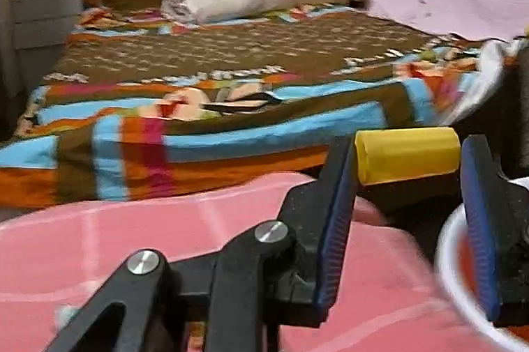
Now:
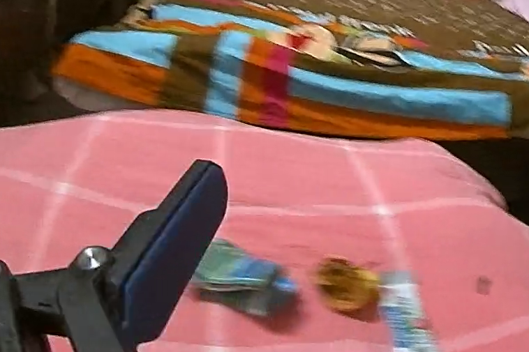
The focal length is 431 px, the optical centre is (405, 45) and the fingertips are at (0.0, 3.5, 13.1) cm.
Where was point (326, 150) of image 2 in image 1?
[181, 206]
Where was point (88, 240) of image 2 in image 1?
[4, 336]
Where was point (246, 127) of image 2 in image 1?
[116, 204]
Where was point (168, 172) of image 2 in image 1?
[54, 260]
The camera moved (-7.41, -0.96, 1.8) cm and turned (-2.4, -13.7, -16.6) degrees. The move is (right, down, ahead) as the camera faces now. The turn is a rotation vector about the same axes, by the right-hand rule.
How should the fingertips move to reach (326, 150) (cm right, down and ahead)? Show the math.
Same point in image 1: (181, 206)
Lens distortion: too large to triangulate
Depth by eye ≈ 32.6 cm
Right of the camera ≈ -6.1 cm
Down from the camera ≈ 8.3 cm
Offset = (right, down, depth) - fingertips = (-6.1, 8.3, 32.6) - (0.0, 3.5, 13.1) = (-6.1, 4.8, 19.5) cm
Would closing now pinch that exact spot? no
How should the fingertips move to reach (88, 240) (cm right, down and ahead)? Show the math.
Same point in image 1: (4, 336)
Lens distortion: too large to triangulate
Depth by eye ≈ 17.1 cm
Right of the camera ≈ -17.6 cm
Down from the camera ≈ 10.8 cm
Offset = (right, down, depth) - fingertips = (-17.6, 10.8, 17.1) - (0.0, 3.5, 13.1) = (-17.6, 7.3, 4.0) cm
Would closing now pinch that exact spot? no
